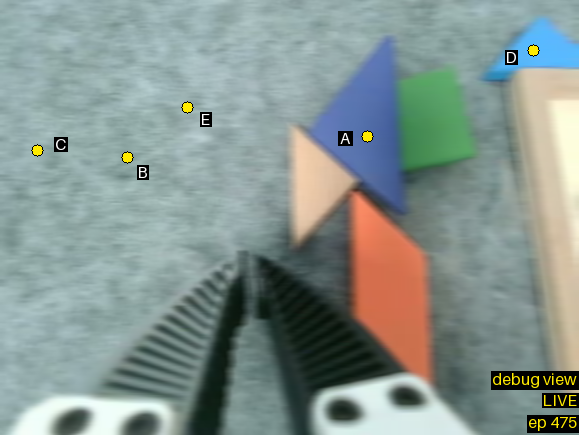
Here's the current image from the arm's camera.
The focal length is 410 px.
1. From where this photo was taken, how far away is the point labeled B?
5.7 inches
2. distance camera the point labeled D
6.1 inches
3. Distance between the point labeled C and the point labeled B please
1.2 inches
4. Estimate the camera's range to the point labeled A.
5.3 inches
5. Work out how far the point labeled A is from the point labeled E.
2.6 inches
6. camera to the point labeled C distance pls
5.7 inches
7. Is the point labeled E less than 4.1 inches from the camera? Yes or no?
No
